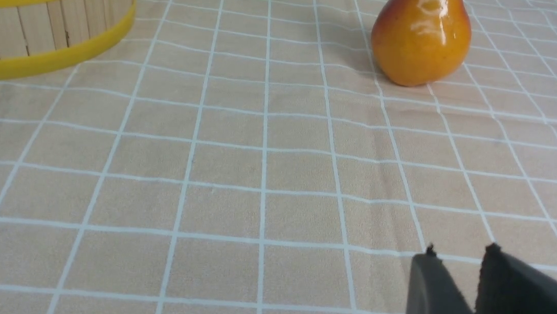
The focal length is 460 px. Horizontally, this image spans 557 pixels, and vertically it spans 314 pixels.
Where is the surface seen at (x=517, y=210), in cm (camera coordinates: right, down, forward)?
(16.0, 3.6, 31.0)

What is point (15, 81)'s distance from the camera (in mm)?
334

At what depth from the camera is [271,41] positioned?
435 mm

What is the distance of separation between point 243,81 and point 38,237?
0.197 metres

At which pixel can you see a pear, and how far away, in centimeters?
(420, 34), 37.3 centimeters

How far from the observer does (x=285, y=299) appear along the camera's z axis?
0.768 ft

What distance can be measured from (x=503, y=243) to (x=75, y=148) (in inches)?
10.74

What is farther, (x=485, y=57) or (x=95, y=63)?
(x=485, y=57)

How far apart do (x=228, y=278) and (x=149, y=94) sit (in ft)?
0.554

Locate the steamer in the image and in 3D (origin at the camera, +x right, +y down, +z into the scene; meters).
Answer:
(32, 39), at (-0.172, -0.082, 0.329)

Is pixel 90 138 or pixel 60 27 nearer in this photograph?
pixel 90 138

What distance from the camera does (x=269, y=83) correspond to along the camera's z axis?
0.381 meters

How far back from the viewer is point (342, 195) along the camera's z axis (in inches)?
11.67

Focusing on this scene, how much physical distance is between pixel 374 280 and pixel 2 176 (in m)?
0.219

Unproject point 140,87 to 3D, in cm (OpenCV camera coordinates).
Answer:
(-10.3, -5.2, 35.0)

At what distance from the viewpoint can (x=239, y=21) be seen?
1.489ft

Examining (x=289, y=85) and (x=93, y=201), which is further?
(x=289, y=85)

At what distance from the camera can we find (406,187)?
31.2 cm

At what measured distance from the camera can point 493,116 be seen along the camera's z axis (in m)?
0.394
